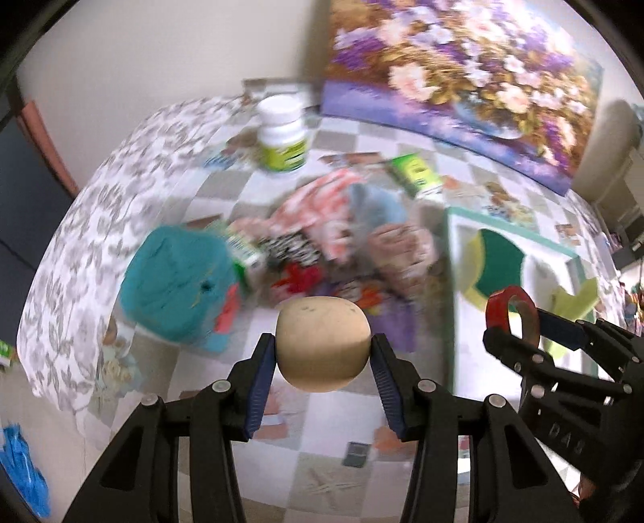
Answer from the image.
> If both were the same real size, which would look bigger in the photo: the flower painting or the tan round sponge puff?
the tan round sponge puff
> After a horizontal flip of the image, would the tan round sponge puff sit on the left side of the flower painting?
no
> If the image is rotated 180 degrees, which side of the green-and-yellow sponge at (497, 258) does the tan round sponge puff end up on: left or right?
right
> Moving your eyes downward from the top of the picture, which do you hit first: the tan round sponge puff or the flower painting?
the flower painting
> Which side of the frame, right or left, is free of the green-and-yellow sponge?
left
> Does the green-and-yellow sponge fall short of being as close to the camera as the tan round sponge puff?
yes
